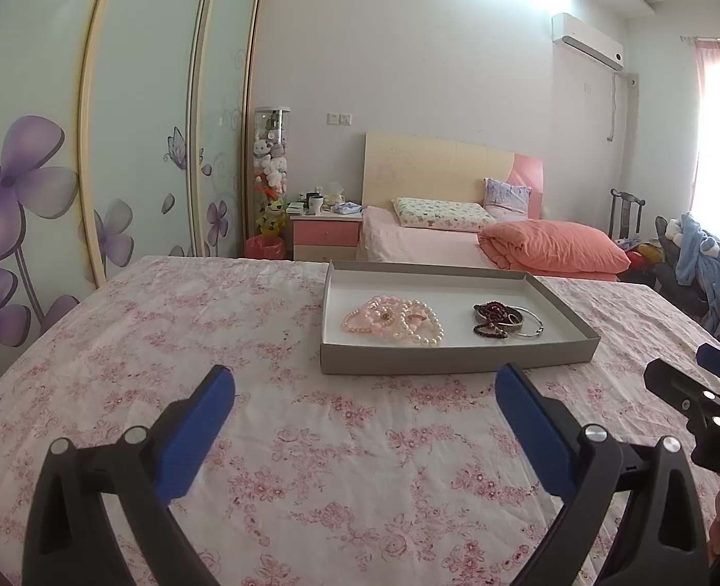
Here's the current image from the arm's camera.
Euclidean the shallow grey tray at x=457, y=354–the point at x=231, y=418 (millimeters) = 206
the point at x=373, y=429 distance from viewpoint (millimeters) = 234
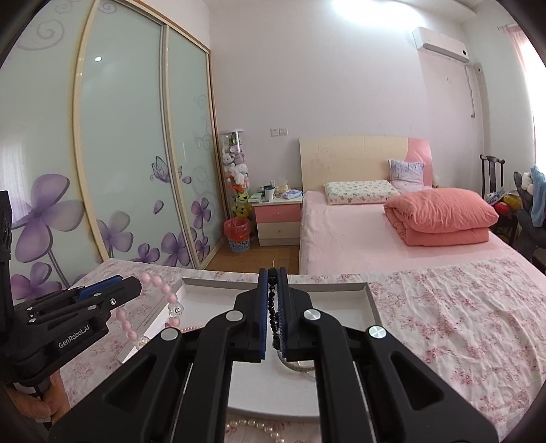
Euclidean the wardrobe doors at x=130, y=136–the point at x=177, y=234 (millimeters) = 806
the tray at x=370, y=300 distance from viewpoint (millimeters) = 263
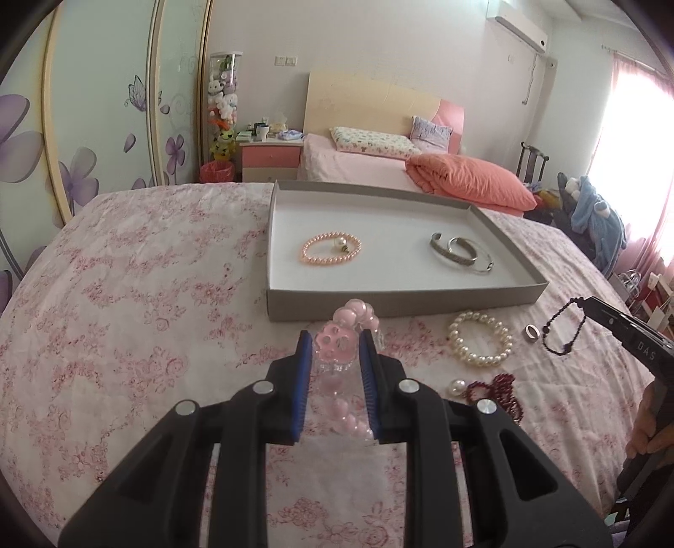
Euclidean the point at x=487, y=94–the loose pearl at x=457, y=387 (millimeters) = 2904
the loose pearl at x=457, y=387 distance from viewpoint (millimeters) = 164
